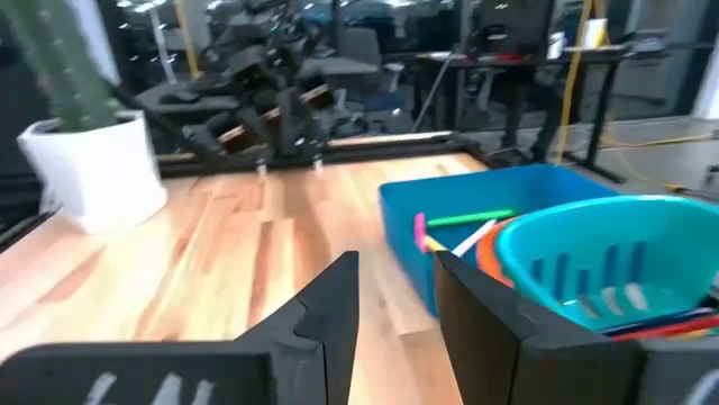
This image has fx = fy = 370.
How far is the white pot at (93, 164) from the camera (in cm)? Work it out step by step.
Actual span ~ 14.0 cm
Edges: (82, 132), (111, 231)
Span in the image = sqrt((111 - 82)**2 + (231 - 132)**2) = 103 px
Depth = focal length * actual span / span in the image = 370 * 14.0 / 103 = 50.3 cm
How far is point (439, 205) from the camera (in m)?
0.480
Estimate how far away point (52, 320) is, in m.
0.342
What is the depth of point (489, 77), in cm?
303.3
